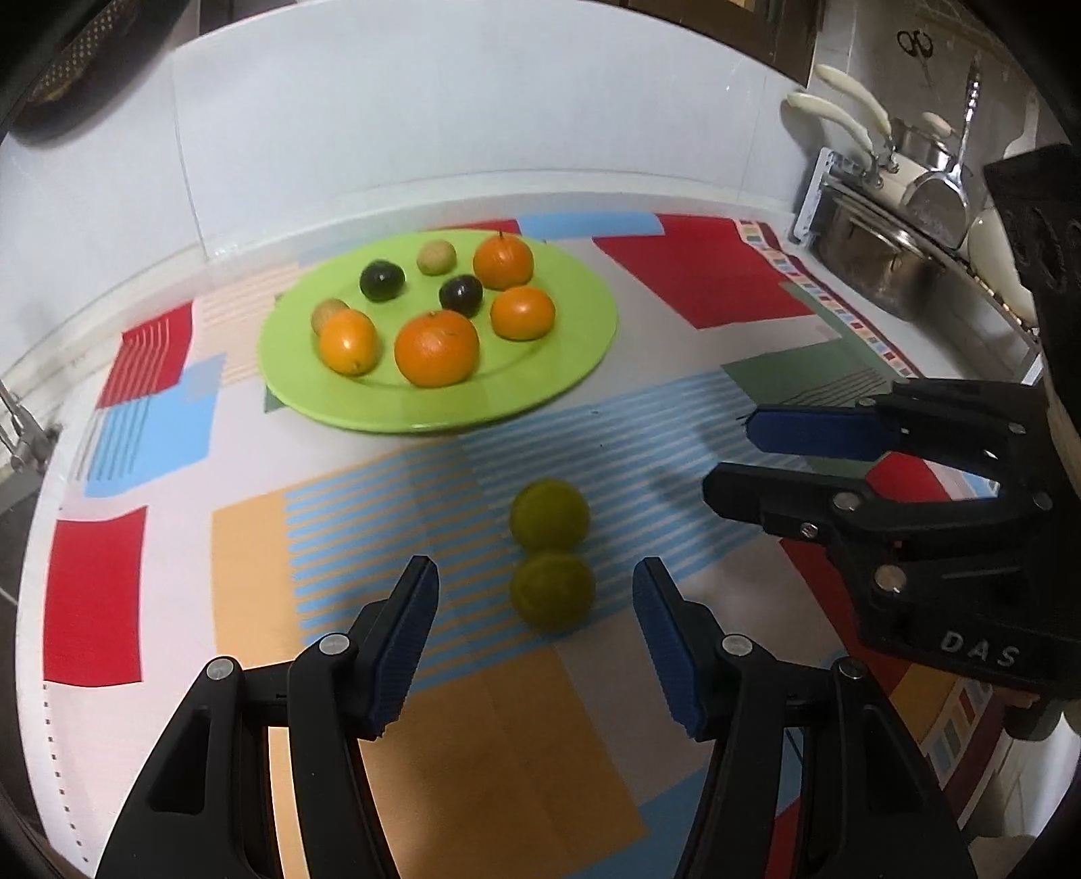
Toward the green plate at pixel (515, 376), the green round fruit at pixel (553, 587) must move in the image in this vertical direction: up.
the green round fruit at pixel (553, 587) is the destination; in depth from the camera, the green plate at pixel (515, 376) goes closer
